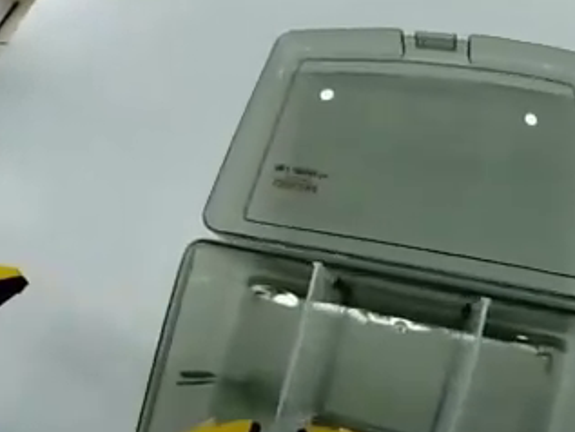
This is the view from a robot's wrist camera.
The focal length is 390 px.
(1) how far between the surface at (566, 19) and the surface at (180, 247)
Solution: 27.9 cm
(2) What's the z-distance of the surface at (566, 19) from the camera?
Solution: 17.1 cm
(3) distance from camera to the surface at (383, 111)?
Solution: 16.3 cm
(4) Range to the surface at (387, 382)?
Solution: 14.4 cm
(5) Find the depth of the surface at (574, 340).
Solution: 10.6 cm
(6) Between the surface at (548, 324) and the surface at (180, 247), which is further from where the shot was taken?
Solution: The surface at (180, 247)
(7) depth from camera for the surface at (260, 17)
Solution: 25.3 cm
